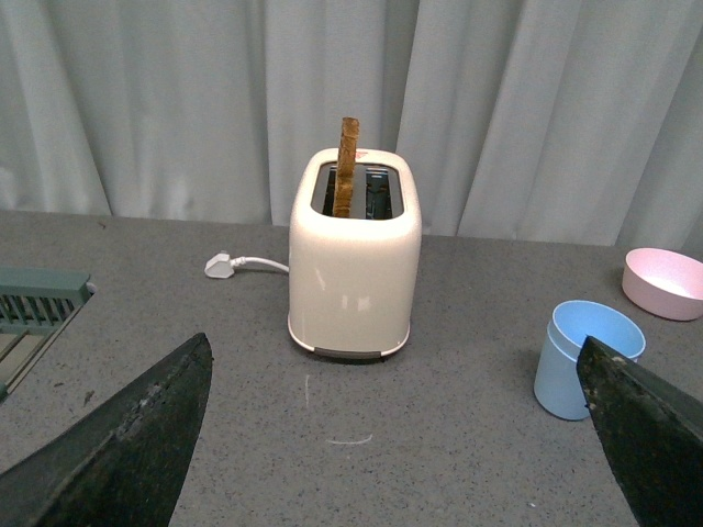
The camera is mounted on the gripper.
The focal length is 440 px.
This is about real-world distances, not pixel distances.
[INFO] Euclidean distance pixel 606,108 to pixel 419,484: 55.2 cm
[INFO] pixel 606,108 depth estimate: 59.9 cm
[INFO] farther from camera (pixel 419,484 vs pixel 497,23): Pixel 497,23
